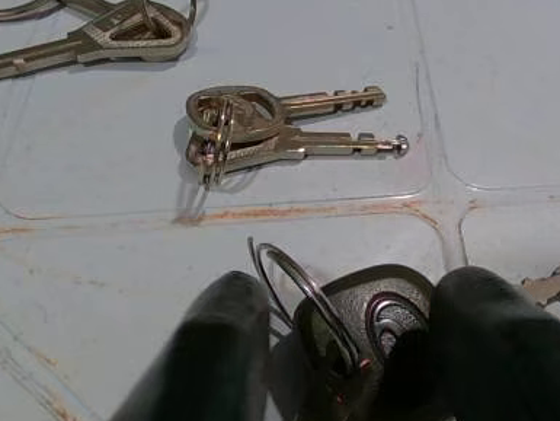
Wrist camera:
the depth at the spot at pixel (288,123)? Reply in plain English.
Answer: It's 150 mm away.
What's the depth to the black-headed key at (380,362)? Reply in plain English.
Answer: About 97 mm.
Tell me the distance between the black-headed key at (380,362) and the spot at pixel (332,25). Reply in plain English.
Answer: It comes to 114 mm.
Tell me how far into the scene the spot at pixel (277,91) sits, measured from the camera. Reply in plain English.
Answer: It's roughly 159 mm from the lens.
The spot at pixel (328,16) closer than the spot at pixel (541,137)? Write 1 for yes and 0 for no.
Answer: 0
